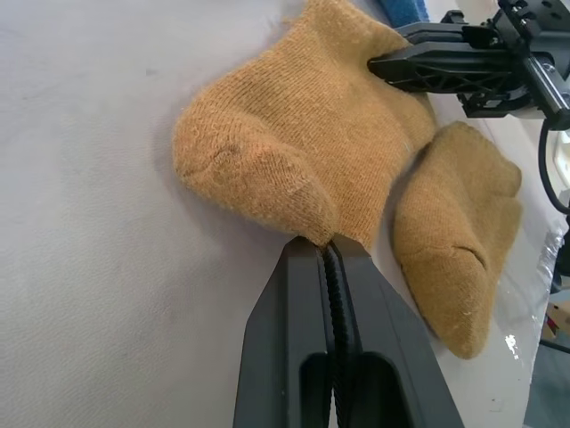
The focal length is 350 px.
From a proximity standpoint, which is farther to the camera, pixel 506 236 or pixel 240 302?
pixel 506 236

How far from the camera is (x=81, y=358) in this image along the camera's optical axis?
0.239 feet

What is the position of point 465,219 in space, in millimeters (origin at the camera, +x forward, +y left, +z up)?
(162, -82, -2)

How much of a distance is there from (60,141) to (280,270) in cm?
6.1

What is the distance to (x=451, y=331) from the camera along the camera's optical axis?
0.14 meters

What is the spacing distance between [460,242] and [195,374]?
112 millimetres

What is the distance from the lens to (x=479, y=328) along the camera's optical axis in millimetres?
145

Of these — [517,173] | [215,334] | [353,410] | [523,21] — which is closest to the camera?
[353,410]

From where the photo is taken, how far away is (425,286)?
0.15 metres

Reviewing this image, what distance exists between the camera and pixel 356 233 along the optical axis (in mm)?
120

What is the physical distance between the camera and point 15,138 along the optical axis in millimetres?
78

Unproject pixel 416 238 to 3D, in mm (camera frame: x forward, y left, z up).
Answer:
(148, -54, -10)

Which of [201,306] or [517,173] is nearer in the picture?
[201,306]

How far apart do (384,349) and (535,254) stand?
0.902 ft

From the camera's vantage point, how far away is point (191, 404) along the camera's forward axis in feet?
0.27

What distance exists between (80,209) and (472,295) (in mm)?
138

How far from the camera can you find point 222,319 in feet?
0.31

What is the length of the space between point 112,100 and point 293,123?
0.06 m

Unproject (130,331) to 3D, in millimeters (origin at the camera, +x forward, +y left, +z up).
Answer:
(80, 36, -27)

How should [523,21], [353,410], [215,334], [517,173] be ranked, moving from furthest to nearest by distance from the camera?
[517,173]
[523,21]
[215,334]
[353,410]

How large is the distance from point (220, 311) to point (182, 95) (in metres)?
0.07

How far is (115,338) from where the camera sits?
0.08 m
